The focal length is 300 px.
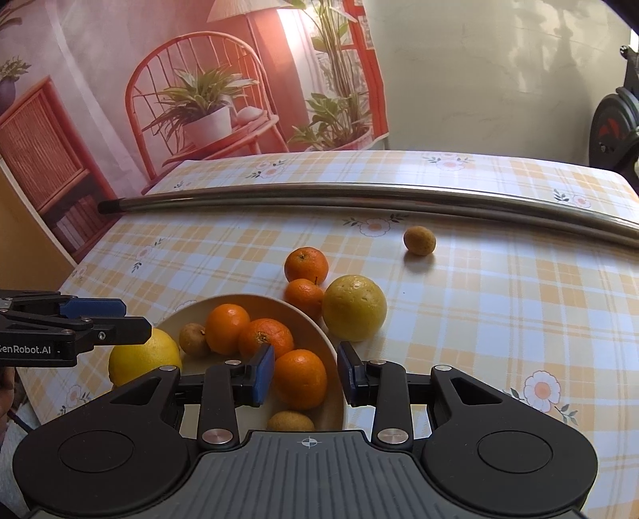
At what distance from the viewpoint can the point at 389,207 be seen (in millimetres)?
298

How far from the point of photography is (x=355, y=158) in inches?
16.43

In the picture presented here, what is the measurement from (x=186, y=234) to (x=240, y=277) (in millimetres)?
147

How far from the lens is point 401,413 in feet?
0.211

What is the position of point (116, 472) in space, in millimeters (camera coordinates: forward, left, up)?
(38, 36, -36)

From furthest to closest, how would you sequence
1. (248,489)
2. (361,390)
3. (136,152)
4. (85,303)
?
(136,152), (85,303), (361,390), (248,489)

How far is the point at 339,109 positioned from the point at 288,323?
3.186 feet

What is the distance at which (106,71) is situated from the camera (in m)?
0.467

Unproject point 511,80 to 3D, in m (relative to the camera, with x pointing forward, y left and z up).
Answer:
(0.809, -0.858, 0.831)

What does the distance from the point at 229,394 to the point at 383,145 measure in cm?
131.5

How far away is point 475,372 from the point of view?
0.172m

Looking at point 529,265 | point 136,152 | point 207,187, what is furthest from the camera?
point 136,152

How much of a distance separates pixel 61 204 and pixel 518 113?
1.676 m

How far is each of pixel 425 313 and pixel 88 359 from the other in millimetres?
362

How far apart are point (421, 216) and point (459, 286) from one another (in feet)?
0.327

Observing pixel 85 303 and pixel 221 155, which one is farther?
pixel 221 155

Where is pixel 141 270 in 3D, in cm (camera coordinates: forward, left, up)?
(36.5, 22.7, 1.2)

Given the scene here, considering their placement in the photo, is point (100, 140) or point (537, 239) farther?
point (100, 140)

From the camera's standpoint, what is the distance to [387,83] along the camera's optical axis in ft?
3.512

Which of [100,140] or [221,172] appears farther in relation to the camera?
[100,140]

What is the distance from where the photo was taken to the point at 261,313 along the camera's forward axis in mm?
231

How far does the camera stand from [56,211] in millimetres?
553

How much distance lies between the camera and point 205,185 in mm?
492
